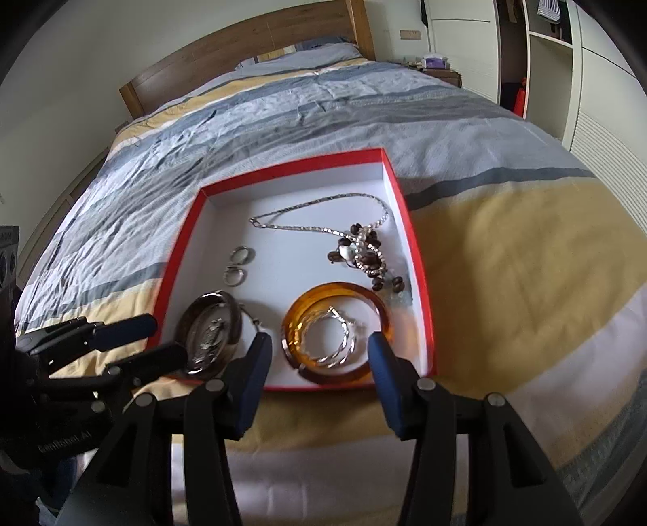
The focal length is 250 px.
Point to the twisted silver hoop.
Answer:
[336,338]

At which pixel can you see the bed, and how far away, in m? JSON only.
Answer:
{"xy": [526, 251], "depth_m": 0.154}

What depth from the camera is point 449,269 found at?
168mm

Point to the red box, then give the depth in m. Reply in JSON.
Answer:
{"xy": [416, 261], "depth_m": 0.151}

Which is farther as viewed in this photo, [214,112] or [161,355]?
[214,112]

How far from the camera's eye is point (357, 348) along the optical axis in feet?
0.523

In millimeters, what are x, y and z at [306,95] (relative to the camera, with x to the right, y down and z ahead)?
(-38, -504, 579)

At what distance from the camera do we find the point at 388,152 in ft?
0.905

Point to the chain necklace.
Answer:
[320,215]

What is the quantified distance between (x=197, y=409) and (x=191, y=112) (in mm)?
1402

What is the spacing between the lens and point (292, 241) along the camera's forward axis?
0.224 meters

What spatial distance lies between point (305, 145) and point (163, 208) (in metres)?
0.247

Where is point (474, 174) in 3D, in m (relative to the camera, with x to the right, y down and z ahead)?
(0.167, -0.105, 0.216)

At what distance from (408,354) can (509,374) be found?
0.072m

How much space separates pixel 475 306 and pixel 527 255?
2.96 inches

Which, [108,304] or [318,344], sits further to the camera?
[108,304]

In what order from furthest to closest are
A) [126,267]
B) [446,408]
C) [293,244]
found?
[126,267]
[293,244]
[446,408]

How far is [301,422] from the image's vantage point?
0.431 feet

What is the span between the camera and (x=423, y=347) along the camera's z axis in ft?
0.442

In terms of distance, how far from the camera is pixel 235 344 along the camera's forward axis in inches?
6.40

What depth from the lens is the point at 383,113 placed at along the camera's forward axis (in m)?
0.373
